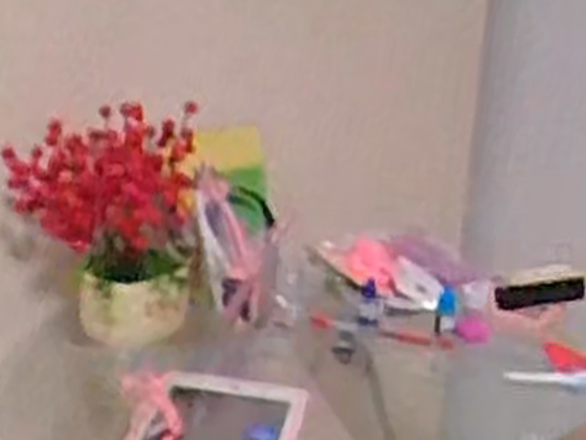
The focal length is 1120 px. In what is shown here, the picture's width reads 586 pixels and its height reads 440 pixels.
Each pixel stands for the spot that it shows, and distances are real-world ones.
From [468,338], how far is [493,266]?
0.360 ft

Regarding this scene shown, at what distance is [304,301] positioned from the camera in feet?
3.937

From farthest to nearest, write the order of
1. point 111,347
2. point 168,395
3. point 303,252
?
point 303,252, point 111,347, point 168,395

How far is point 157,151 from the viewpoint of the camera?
1.166 metres

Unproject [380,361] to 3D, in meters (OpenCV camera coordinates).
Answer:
(0.091, 0.147, 1.173)

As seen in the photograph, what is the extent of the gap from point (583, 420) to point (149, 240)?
49.8 centimetres

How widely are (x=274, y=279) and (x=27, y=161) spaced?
0.288 meters

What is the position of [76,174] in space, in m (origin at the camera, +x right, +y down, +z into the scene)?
(-0.220, -0.046, 1.128)

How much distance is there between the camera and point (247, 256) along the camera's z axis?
1167 mm

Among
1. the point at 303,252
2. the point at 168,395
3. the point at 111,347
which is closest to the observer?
the point at 168,395

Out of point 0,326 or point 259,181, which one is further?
point 259,181

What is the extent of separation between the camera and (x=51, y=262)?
1179mm

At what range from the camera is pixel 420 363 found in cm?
117.6

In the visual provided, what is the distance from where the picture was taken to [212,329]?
1.149m

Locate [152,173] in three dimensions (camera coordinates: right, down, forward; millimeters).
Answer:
(-144, -48, 1138)

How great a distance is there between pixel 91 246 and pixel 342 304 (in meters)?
0.274

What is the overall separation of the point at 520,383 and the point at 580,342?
0.133 m

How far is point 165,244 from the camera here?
3.925 ft

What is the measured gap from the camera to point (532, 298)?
1.194 m

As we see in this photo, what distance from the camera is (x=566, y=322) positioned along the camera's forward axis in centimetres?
118.5

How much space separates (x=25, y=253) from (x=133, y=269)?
0.380 feet

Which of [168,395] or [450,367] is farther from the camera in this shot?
[450,367]

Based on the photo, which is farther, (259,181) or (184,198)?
(259,181)
